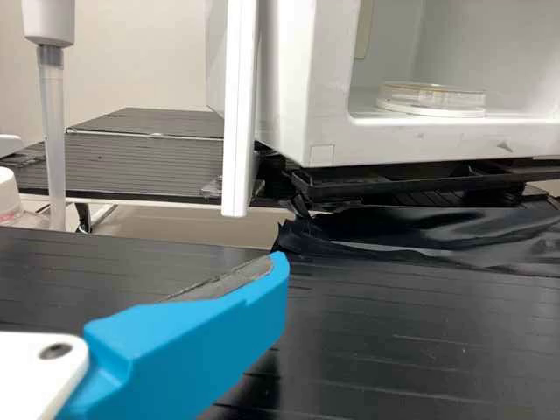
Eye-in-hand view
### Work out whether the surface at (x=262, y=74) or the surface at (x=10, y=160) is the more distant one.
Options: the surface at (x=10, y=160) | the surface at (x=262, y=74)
the surface at (x=10, y=160)

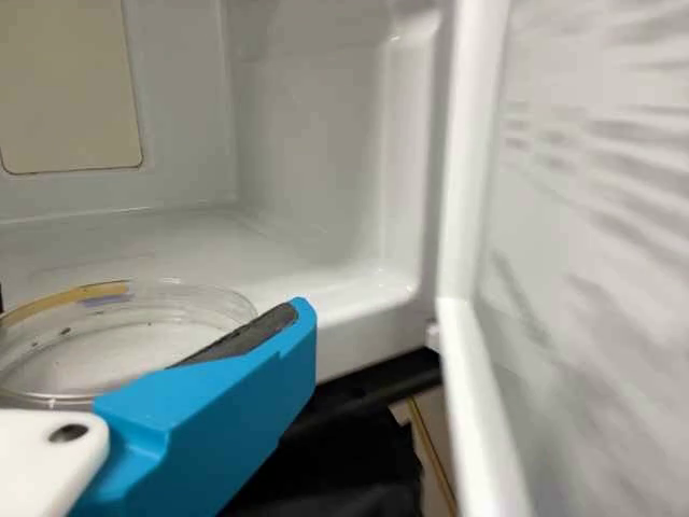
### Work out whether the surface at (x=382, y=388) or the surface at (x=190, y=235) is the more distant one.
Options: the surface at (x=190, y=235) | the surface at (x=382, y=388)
the surface at (x=190, y=235)

